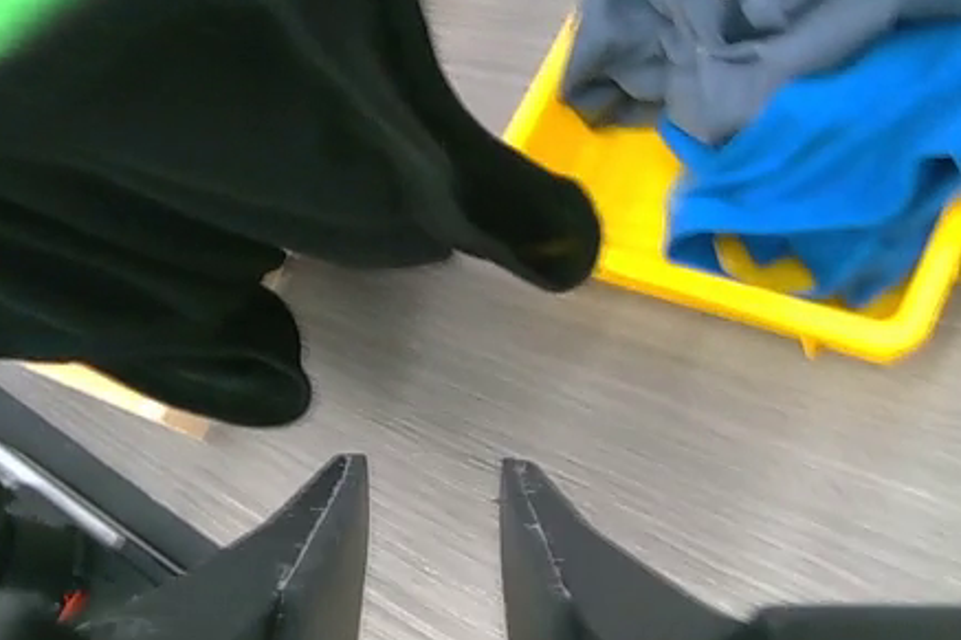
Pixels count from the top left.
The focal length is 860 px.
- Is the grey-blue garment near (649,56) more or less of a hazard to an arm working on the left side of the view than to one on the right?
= less
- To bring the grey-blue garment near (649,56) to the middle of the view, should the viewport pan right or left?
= right
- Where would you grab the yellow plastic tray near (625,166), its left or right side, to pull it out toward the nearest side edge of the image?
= right
